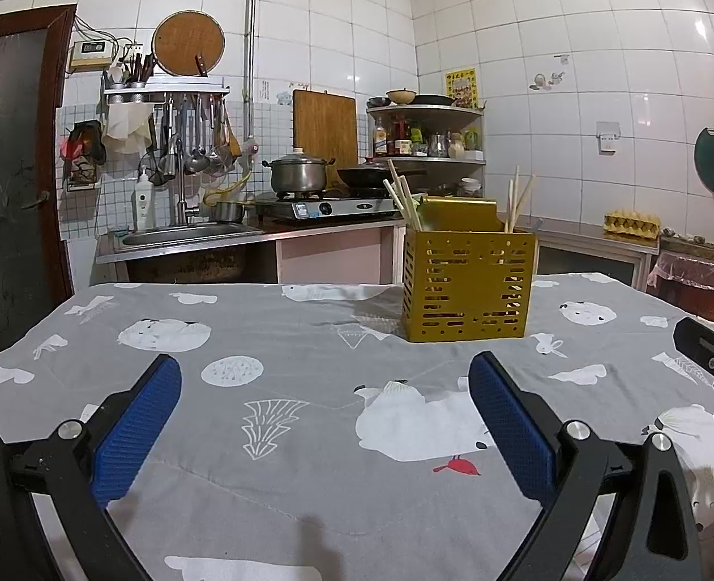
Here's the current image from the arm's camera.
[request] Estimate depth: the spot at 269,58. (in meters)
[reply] 1.50 m.
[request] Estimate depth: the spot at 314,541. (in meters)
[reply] 0.16 m.
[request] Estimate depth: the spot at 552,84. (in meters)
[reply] 1.52 m.
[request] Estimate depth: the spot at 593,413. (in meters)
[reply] 0.25 m.
